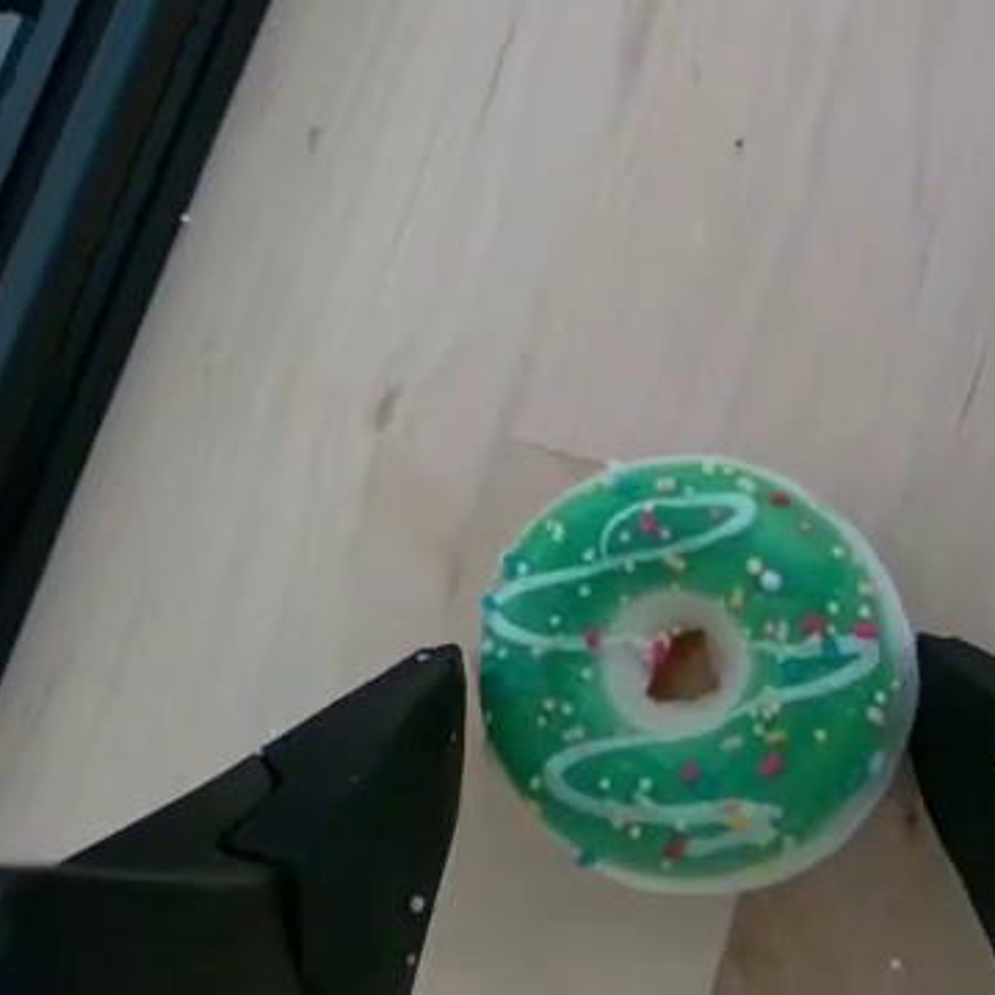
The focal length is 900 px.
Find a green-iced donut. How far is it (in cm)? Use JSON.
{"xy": [697, 791], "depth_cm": 9.1}
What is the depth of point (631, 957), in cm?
10.6
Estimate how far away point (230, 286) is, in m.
0.137
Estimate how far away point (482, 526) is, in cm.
12.0
